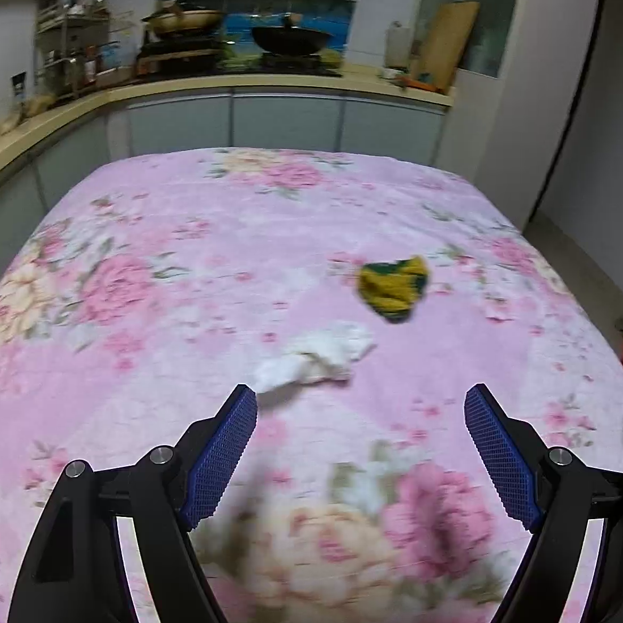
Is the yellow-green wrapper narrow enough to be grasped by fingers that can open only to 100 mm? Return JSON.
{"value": true}
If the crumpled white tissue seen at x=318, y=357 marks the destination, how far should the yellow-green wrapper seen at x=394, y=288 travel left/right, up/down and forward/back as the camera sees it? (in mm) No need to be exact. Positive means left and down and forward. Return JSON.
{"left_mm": 53, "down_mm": 47, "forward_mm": -26}
